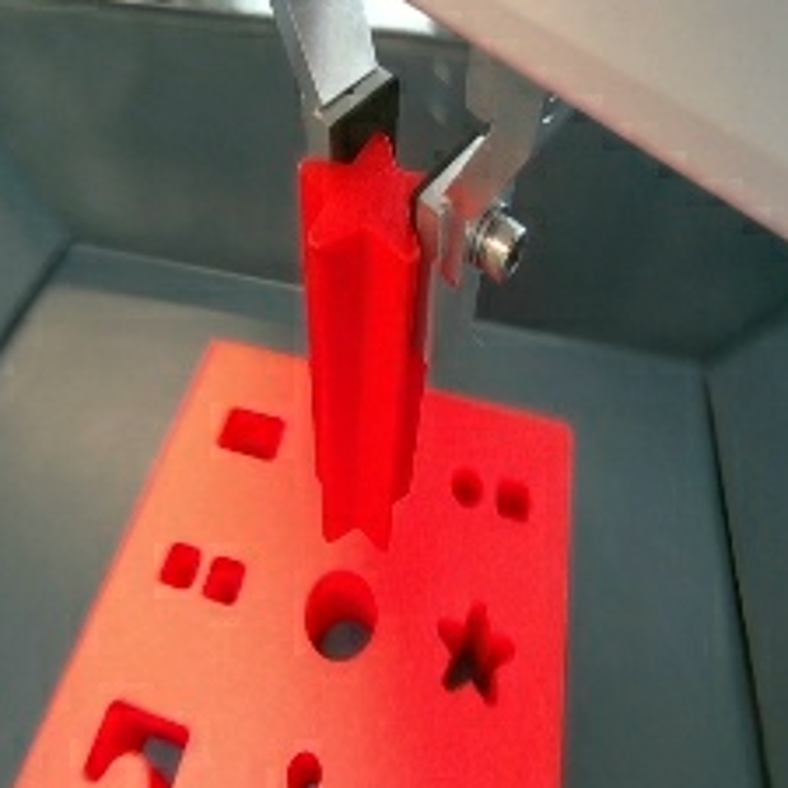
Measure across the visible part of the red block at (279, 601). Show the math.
Actual size ≈ 23.3 cm
Opposite edges: (99, 596), (565, 610)
Size in pixels = √((565 − 99)² + (610 − 596)²) = 466 px
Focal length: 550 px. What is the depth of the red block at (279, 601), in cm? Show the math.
Depth = focal length × actual size ÷ size in pixels = 550 × 23.3 ÷ 466 = 27.5 cm
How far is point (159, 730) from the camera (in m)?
0.262
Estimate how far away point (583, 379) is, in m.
0.402
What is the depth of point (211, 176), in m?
0.420
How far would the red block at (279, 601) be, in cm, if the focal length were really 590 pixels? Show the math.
Depth = focal length × actual size ÷ size in pixels = 590 × 23.3 ÷ 466 = 29.5 cm
